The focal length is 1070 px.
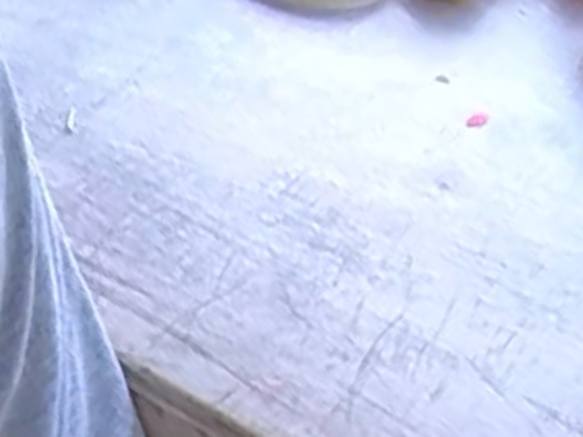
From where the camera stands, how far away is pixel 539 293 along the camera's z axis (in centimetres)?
42.3

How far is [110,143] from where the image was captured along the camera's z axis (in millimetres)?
452

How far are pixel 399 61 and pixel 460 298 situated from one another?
0.555 feet

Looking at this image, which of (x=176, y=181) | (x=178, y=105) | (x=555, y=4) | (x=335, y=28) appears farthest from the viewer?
(x=555, y=4)

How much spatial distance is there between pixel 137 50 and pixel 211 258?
0.153 metres

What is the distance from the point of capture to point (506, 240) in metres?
0.444

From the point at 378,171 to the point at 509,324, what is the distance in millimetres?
93

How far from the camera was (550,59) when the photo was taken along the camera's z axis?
57.6 centimetres

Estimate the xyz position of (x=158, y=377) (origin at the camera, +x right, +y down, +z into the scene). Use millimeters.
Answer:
(-46, 55, 365)

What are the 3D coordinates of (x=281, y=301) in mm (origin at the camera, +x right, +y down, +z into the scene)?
(-4, 31, 398)

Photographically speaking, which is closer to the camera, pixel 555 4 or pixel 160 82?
pixel 160 82

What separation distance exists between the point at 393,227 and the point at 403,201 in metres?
0.018

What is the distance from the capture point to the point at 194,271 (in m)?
0.400

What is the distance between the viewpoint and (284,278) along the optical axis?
406 mm

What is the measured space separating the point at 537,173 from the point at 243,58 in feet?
0.486

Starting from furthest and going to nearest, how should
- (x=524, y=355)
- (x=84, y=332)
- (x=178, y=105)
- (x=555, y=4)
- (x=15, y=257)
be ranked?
1. (x=555, y=4)
2. (x=178, y=105)
3. (x=524, y=355)
4. (x=84, y=332)
5. (x=15, y=257)

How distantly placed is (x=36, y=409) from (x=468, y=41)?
34.4 cm

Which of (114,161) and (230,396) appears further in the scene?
(114,161)

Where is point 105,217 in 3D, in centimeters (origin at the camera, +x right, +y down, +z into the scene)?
(-7.3, 0.0, 41.6)

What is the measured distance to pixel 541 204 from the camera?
467 mm

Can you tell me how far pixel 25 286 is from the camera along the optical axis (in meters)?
0.292

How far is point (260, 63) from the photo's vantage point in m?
0.522

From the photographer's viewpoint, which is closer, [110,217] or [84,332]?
[84,332]
